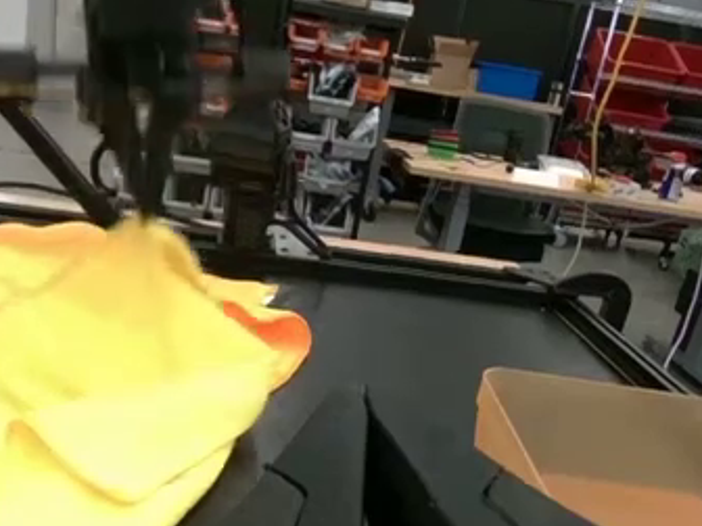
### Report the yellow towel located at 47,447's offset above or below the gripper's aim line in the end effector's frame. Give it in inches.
Move the gripper 5.8 in down.

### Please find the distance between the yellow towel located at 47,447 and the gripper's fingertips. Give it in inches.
About 11.7 in straight-line.

